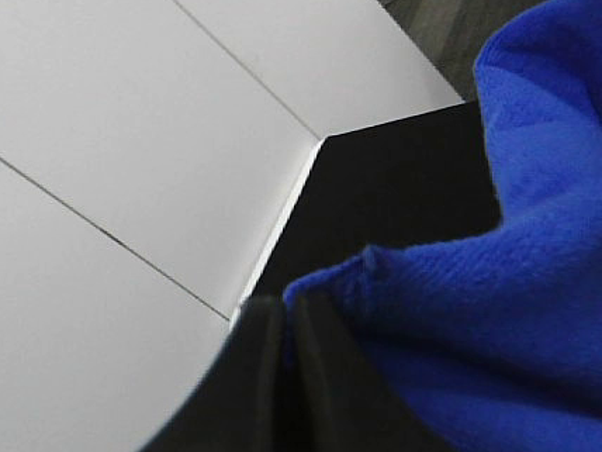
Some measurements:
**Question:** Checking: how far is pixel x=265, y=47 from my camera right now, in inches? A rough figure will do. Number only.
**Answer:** 52

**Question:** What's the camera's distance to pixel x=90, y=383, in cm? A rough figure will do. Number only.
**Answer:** 104

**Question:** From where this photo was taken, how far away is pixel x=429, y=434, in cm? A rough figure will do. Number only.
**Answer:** 8

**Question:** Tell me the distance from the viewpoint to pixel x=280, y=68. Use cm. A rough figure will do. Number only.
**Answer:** 133

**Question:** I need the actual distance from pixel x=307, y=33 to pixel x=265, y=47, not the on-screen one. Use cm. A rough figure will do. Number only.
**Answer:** 13

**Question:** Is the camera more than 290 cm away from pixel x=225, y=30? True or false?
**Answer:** False

